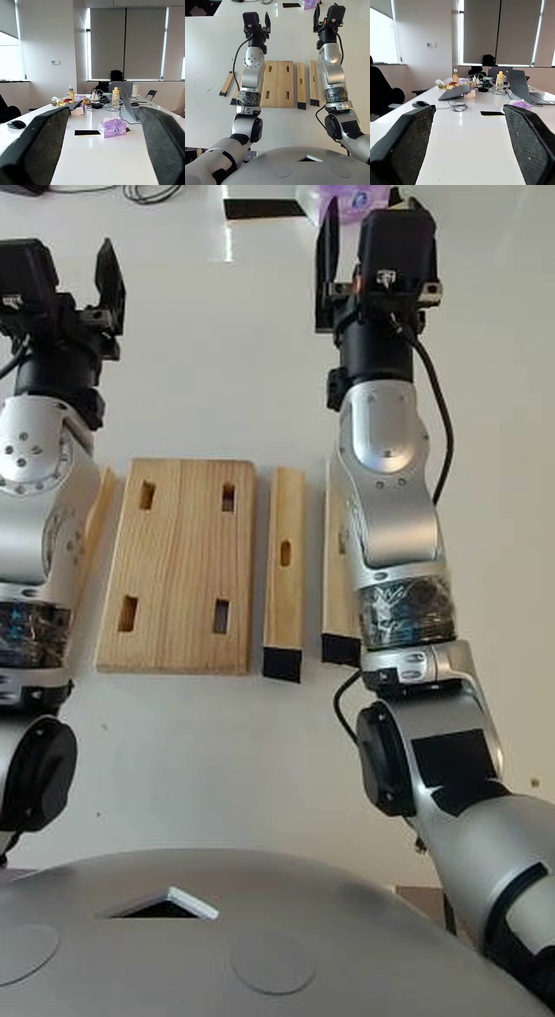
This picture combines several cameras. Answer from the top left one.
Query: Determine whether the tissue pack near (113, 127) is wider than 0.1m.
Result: No.
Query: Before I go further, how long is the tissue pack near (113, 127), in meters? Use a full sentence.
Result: The longest visible dimension of the tissue pack near (113, 127) is 0.144m.
